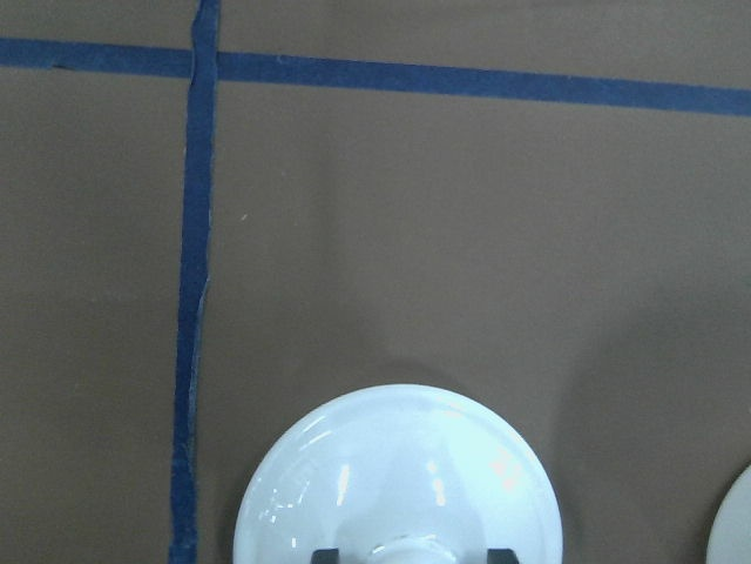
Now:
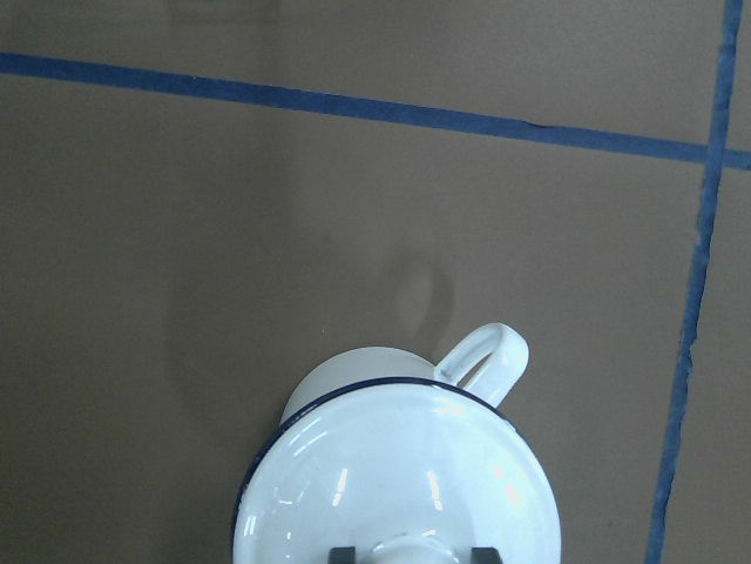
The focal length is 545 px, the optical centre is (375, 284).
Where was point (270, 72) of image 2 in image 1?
[666, 65]
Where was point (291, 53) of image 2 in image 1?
[692, 38]
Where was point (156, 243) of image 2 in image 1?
[528, 305]
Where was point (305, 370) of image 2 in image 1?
[727, 464]
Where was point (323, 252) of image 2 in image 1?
[744, 300]
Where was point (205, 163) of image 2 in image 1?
[588, 192]
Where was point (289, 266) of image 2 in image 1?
[701, 323]
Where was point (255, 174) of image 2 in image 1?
[653, 202]
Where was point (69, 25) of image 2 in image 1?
[404, 17]
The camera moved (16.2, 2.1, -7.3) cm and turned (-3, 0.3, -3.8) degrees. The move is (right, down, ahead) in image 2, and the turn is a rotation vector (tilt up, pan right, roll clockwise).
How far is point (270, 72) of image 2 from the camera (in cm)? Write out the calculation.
In image 1: (666, 65)
Lens distortion: small
With the camera's turn undone = (666, 65) rotated by (3, -0.3, 3.8) degrees = (684, 52)
Shift in x = 684 − 270 = 414 px
Pixels from centre = 684 − 375 = 309 px
Depth = (focal length × move right − pixels from centre × move ahead) ÷ shift = (545 × 16.2 − 309 × (-7.3)) ÷ 414 = (8829 − (-2255.7)) ÷ 414 = 11084.7 ÷ 414 = 26.8 cm
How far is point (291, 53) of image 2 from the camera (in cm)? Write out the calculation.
In image 1: (692, 38)
Lens distortion: small
With the camera's turn undone = (692, 38) rotated by (3, -0.3, 3.8) degrees = (713, 26)
Shift in x = 713 − 291 = 422 px
Pixels from centre = 713 − 375 = 338 px
Depth = (focal length × move right − pixels from centre × move ahead) ÷ shift = (545 × 16.2 − 338 × (-7.3)) ÷ 422 = (8829 − (-2467.4)) ÷ 422 = 11296.4 ÷ 422 = 26.8 cm
